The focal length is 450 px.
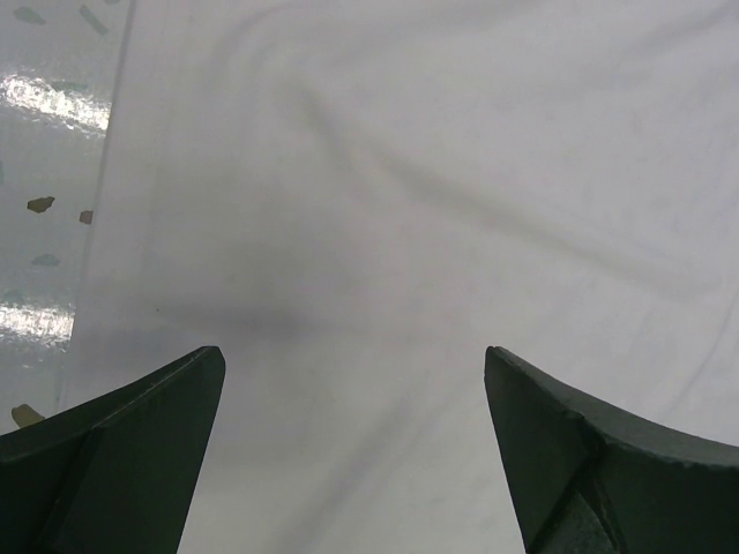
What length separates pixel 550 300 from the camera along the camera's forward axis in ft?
0.898

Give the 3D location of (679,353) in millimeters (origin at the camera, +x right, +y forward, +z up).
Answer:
(228, 335, -55)

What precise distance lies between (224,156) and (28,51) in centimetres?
7.2

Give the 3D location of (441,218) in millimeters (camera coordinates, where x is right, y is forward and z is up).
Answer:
(34, 234, 32)

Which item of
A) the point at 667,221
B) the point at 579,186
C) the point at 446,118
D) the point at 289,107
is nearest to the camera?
the point at 289,107

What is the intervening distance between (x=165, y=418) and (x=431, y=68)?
7.63 inches

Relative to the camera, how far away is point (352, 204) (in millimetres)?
214

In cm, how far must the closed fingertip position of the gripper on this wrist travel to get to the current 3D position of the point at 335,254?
7.6

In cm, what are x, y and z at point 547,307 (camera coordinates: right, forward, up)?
(10.4, 27.4, -1.6)

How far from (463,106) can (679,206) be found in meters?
0.188

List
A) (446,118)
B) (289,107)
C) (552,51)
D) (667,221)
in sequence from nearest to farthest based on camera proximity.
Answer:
1. (289,107)
2. (446,118)
3. (552,51)
4. (667,221)

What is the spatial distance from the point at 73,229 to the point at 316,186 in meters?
0.098

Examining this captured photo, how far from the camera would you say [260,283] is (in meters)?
0.202

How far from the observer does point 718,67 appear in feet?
1.001

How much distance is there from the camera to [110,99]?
16.8cm

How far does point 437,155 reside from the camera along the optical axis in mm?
228

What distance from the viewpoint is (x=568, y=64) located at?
253 mm

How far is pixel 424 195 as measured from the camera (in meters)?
0.228

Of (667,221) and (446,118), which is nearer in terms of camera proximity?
(446,118)

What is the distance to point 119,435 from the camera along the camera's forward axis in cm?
8.6

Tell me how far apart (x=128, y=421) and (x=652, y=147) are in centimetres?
32.6

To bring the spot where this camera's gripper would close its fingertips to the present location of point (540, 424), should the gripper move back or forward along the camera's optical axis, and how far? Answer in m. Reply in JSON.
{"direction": "back", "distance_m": 0.050}

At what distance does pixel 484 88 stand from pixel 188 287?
17.6 centimetres

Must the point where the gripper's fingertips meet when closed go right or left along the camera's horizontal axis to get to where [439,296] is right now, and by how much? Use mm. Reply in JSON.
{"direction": "right", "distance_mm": 41}

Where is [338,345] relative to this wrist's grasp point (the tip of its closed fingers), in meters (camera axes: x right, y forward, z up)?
(-0.011, 0.074, -0.008)

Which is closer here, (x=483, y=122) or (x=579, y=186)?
(x=483, y=122)

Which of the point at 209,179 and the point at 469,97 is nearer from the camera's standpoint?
the point at 209,179
